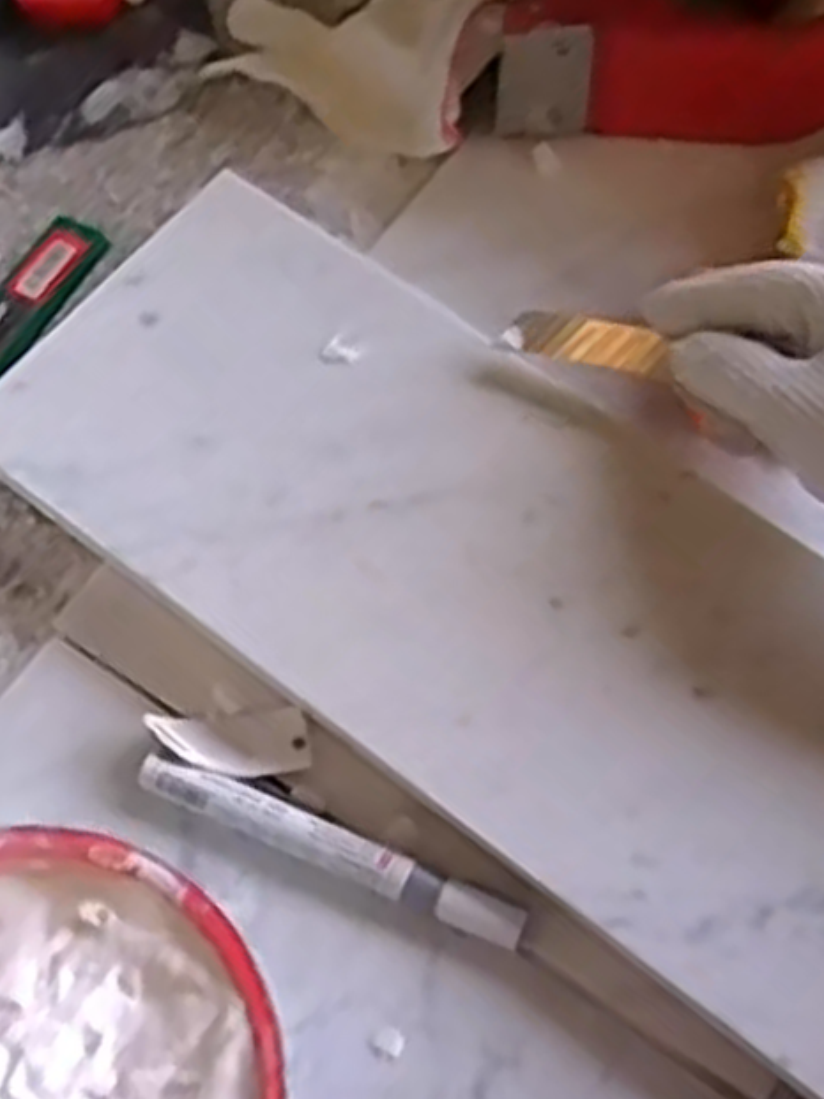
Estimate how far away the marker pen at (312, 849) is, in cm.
44.6
